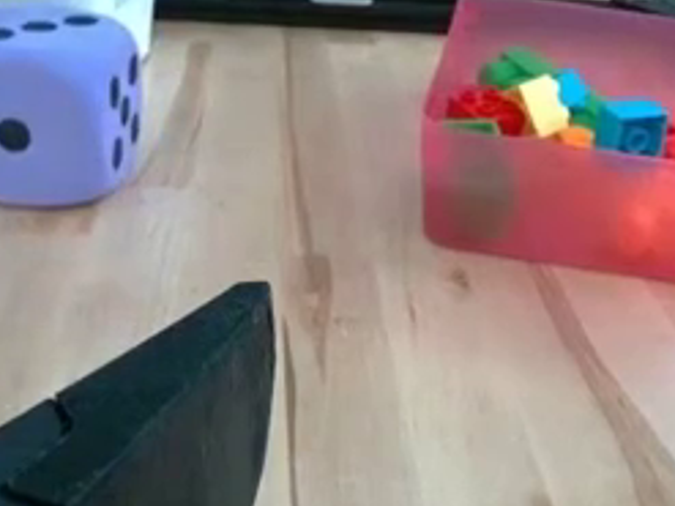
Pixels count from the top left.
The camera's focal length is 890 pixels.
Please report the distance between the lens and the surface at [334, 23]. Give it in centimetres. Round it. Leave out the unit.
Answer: 73
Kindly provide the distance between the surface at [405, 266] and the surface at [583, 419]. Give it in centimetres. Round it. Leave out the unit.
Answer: 12
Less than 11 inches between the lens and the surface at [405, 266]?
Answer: No
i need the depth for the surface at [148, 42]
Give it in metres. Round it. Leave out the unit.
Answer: 0.64
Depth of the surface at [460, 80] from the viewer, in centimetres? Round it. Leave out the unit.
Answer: 56
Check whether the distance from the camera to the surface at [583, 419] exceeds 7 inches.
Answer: Yes
